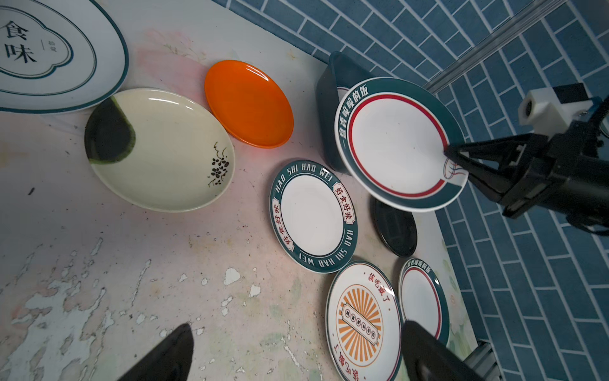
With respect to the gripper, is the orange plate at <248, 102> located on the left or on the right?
left

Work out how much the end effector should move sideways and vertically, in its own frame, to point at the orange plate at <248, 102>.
left 3.0 inches; up 3.0 inches

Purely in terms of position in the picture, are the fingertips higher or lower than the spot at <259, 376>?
higher

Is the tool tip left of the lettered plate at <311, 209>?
yep

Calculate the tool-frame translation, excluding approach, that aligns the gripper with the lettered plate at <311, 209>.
right 1.2 inches; down 3.2 inches

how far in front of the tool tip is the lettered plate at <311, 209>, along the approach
around 10.6 inches

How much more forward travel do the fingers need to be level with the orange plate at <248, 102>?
around 13.3 inches

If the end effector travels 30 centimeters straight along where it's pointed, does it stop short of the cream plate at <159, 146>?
nope

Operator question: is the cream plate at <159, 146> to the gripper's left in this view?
yep

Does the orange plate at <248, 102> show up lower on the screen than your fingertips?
nope

